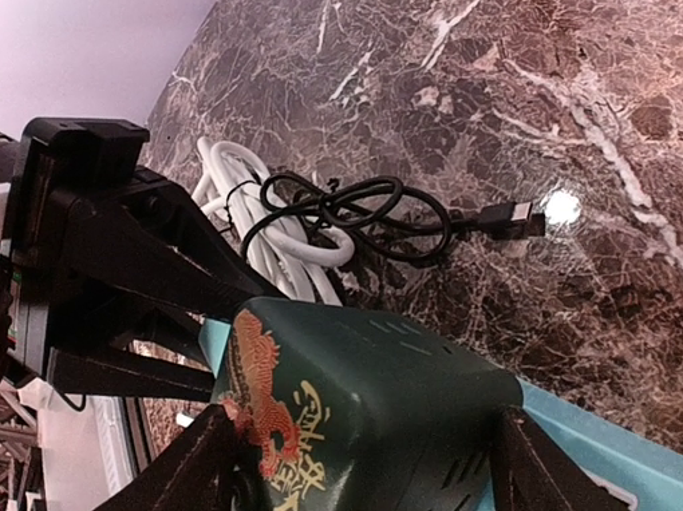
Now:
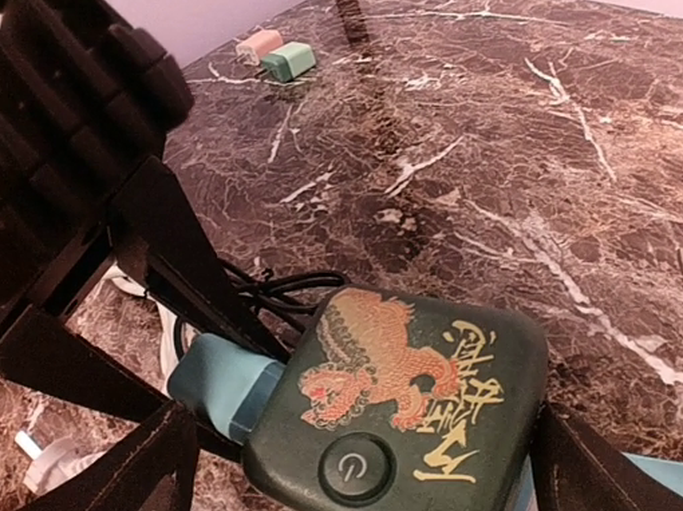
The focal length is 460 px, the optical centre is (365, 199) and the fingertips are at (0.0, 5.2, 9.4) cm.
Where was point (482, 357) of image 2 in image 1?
[316, 435]
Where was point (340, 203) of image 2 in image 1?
[380, 90]
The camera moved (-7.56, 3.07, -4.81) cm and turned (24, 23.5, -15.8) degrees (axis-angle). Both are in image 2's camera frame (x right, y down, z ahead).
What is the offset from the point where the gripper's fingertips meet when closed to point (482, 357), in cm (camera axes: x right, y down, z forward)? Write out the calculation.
Match in image 1: (316, 435)
Lens distortion: large, but it mostly cancels out here
With the camera's turn undone = (316, 435) rotated by (-24, -23.5, 15.8) degrees = (-135, 803)
Disparity in x = -135 - 482 = -617 px
Pixels from centre = -135 - 365 = -500 px
Depth = (focal length * move right - pixels from centre * move ahead) / disparity = (460 * (-7.56) - (-500) * (-4.81)) / (-617) = (-3477.6 - 2405) / (-617) = -5882.6 / (-617) = 9.5 cm
Right of the camera: about 2.6 cm
Down from the camera: about 3.5 cm
Offset = (right, down, depth) - fingertips = (2.6, 3.5, 9.5) - (0.0, 5.2, 9.4) = (2.6, -1.7, 0.1) cm
Would closing now pinch that exact spot? maybe
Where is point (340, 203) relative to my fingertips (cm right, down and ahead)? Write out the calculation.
Match in image 1: (380, 90)
Lens distortion: small
With the camera's turn undone = (380, 90) rotated by (-24, -23.5, 15.8) degrees = (187, 266)
Disparity in x = 187 - 340 = -153 px
Pixels from centre = 187 - 365 = -178 px
Depth = (focal length * move right - pixels from centre * move ahead) / disparity = (460 * (-7.56) - (-178) * (-4.81)) / (-153) = (-3477.6 - 856.18) / (-153) = -4333.78 / (-153) = 28.3 cm
Right of the camera = (x - centre x) * depth / focal length = (340 - 365) * 28.3 / 460 = -1.5 cm
Down from the camera = (y - centre y) * depth / focal length = (203 - 199) * 28.3 / 460 = 0.2 cm
Offset = (right, down, depth) - fingertips = (-1.5, 0.2, 28.3) - (0.0, 5.2, 9.4) = (-1.5, -5.0, 18.9) cm
Would closing now pinch that exact spot? no
